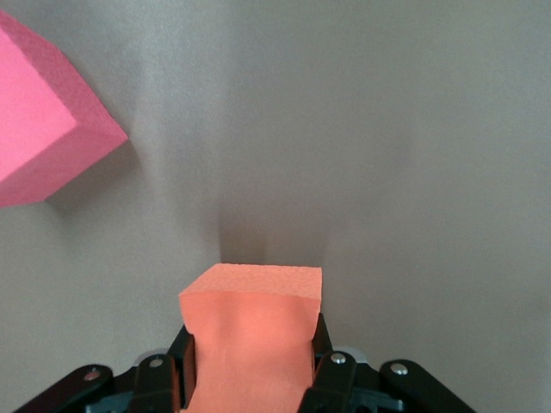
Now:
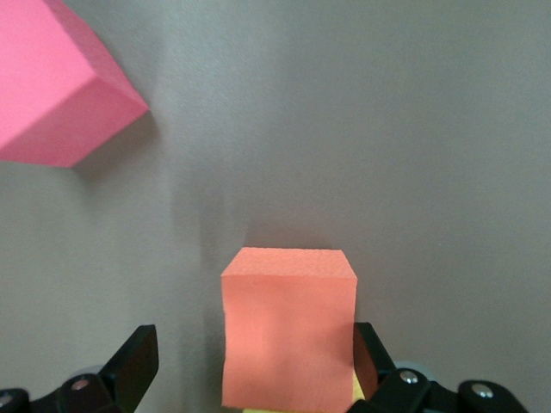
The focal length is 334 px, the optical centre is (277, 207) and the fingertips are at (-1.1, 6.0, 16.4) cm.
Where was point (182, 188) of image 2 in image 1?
[165, 218]
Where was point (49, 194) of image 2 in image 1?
[20, 228]
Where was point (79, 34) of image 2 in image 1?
[53, 70]
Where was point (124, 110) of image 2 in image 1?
[103, 145]
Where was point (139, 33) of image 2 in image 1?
[114, 56]
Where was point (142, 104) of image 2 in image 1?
[121, 135]
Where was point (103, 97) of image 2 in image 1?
[83, 140]
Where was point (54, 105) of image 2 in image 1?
[33, 156]
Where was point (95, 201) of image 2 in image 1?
[72, 235]
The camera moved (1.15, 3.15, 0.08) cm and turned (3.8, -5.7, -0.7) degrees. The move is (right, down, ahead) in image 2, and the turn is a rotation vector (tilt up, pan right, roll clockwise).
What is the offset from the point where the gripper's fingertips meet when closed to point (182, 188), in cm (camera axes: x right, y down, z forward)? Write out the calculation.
In image 1: (165, 218)
Lens distortion: small
Without the rotation = (165, 218) rotated by (-3.8, 5.7, 0.7) degrees = (200, 239)
Disparity in y = 239 - 188 = 51 px
Pixels from centre = 239 - 207 = 32 px
Depth = (focal length · move down - pixels from centre · move ahead) / disparity = (334 · 3.15 - 32 · 0.08) / 51 = (1052.1 - 2.56) / 51 = 1049.54 / 51 = 20.6 cm
Right of the camera = (x - centre x) · depth / focal length = (182 - 277) · 20.6 / 334 = -5.9 cm
Down from the camera = (y - centre y) · depth / focal length = (188 - 207) · 20.6 / 334 = -1.2 cm
From the fingertips = (right, down, depth) - fingertips = (-5.9, -1.2, 20.6) - (-1.1, 6.0, 16.4) = (-4.8, -7.2, 4.2) cm
If I closed now, would that point be between the fingertips? no
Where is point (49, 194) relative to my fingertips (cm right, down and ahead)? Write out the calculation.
In image 1: (20, 228)
Lens distortion: small
Without the rotation = (20, 228) rotated by (-3.8, 5.7, 0.7) degrees = (68, 245)
Disparity in y = 245 - 194 = 51 px
Pixels from centre = 245 - 207 = 38 px
Depth = (focal length · move down - pixels from centre · move ahead) / disparity = (334 · 3.15 - 38 · 0.08) / 51 = (1052.1 - 3.04) / 51 = 1049.06 / 51 = 20.6 cm
Right of the camera ≈ -14.2 cm
Down from the camera ≈ -0.9 cm
From the fingertips = (right, down, depth) - fingertips = (-14.2, -0.9, 20.6) - (-1.1, 6.0, 16.4) = (-13.1, -6.9, 4.2) cm
If I closed now, would that point be between the fingertips? no
